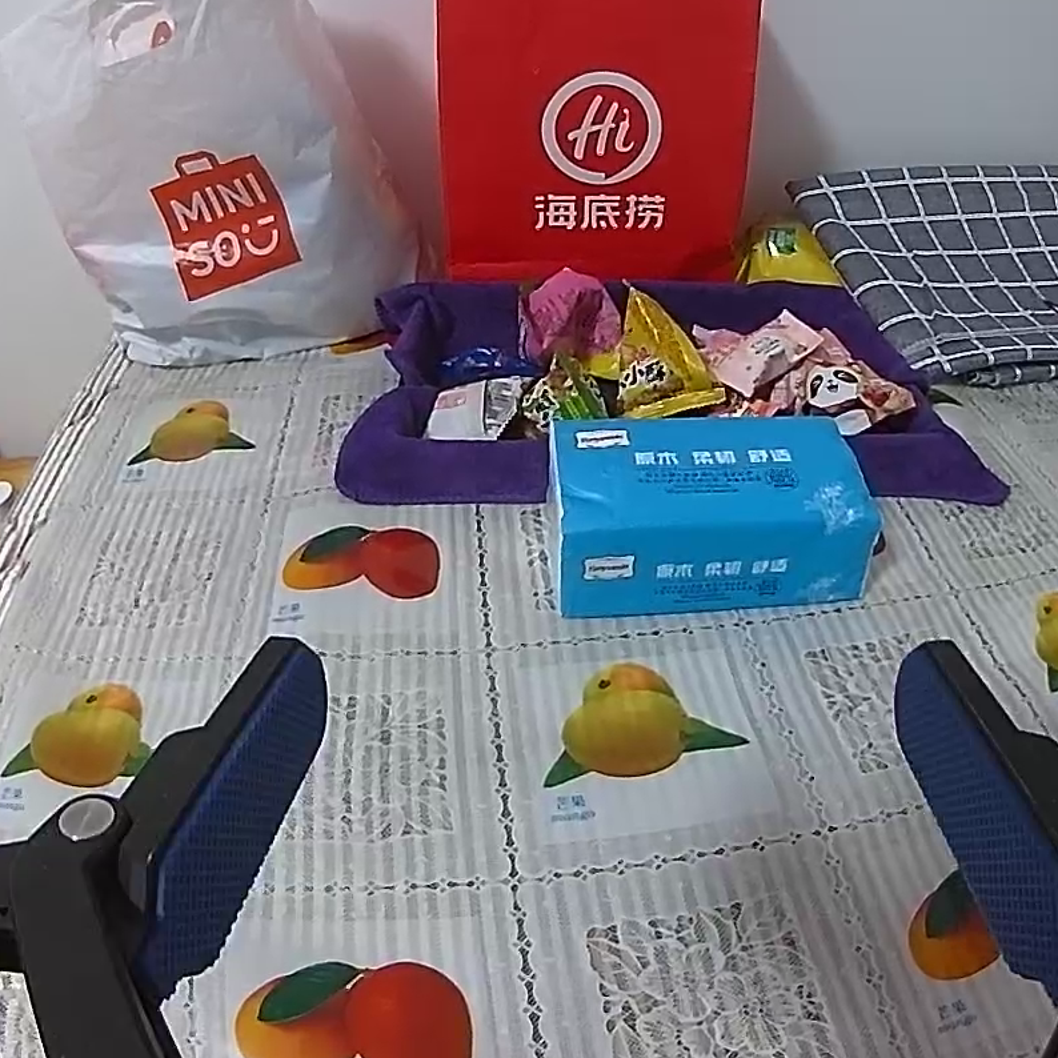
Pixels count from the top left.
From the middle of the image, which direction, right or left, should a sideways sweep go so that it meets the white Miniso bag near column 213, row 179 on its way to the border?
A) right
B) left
B

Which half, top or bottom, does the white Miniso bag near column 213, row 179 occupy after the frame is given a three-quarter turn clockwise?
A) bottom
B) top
A

